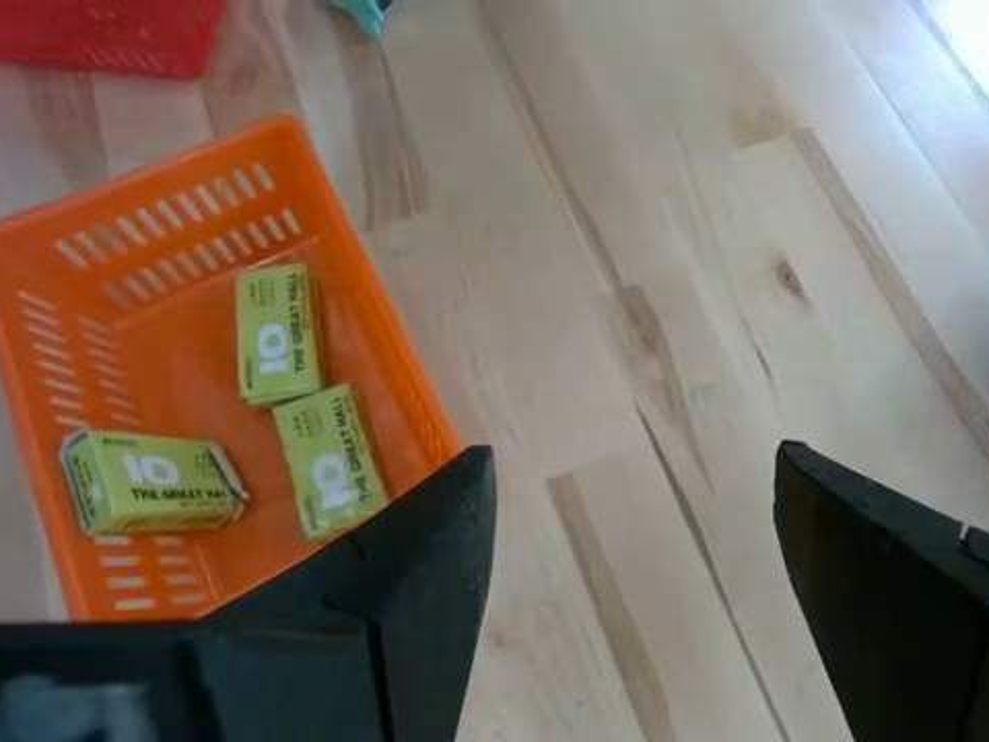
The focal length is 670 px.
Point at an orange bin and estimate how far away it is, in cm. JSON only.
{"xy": [106, 268], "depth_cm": 24.7}
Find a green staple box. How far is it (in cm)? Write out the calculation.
Location: (275, 291)
Edges: (237, 338), (313, 331)
Size in pixels = √((313 − 237)² + (338 − 331)²) = 76 px
Real size ≈ 2.8 cm
Depth = focal length × real size ÷ size in pixels = 670 × 2.8 ÷ 76 = 24.7 cm
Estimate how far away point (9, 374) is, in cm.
20.3
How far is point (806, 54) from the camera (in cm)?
33.2
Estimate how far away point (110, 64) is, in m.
0.301
